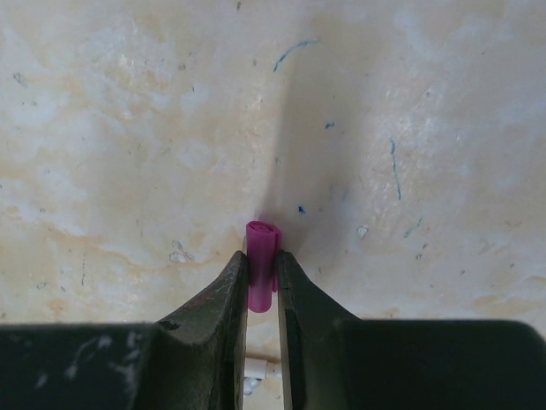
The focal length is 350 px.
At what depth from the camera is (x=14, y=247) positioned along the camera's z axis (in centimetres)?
17.5

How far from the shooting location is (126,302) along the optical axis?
18.0 centimetres

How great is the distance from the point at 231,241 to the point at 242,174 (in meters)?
0.03

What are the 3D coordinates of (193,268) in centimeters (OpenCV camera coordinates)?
(-3.7, 3.0, 16.2)

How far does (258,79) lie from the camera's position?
0.394ft

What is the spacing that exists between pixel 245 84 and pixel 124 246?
96mm

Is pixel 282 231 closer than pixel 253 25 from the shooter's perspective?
No

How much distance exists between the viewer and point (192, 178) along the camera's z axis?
5.57 inches

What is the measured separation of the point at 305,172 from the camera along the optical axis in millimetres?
133

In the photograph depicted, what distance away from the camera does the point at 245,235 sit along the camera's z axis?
149mm

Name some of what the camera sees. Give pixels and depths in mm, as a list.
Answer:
- magenta pen cap (263,247): 137 mm

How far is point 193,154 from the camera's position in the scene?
137 mm

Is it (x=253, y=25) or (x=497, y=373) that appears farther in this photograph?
(x=253, y=25)

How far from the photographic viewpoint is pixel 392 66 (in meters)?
0.11

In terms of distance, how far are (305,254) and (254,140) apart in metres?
0.05

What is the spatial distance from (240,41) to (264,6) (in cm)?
1.3

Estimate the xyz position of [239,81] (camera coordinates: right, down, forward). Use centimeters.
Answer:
(-1.2, -4.3, 12.2)

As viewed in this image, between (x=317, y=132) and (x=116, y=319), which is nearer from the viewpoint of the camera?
(x=317, y=132)
